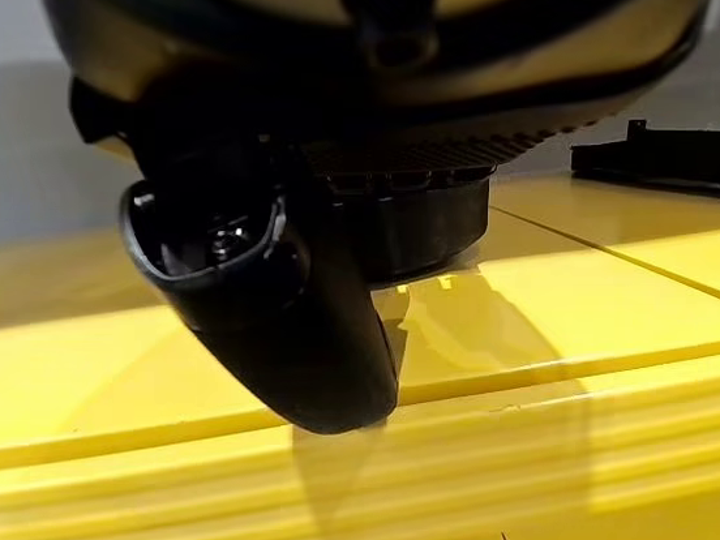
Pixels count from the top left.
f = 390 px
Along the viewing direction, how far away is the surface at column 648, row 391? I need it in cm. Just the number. 10.4
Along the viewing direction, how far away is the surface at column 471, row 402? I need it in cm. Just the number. 10.4
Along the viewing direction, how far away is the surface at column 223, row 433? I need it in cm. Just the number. 10.9
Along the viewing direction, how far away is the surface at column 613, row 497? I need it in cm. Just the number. 10.6
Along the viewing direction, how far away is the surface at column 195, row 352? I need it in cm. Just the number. 14.5
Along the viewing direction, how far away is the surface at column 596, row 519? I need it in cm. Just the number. 10.3
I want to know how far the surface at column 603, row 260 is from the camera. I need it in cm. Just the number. 17.8
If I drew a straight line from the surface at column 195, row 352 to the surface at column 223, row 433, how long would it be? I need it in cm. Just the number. 4.5
